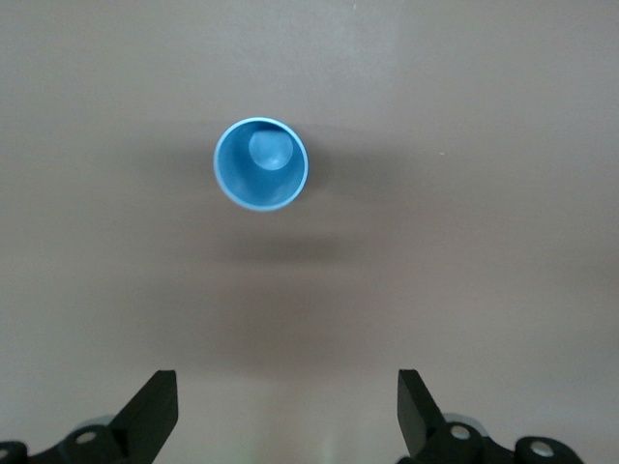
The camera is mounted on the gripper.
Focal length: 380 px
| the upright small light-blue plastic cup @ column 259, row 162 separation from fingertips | 28.8 cm |
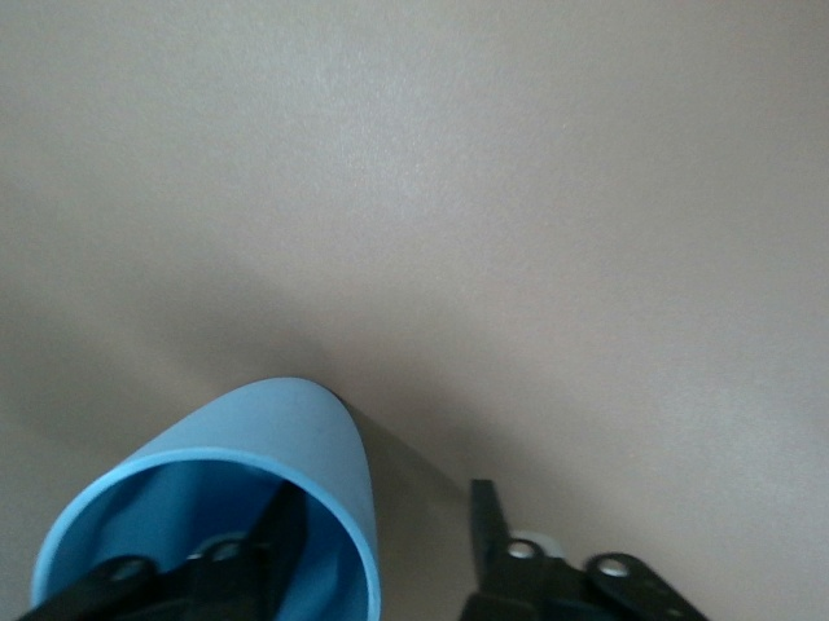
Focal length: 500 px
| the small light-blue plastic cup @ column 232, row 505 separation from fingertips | 6.4 cm |
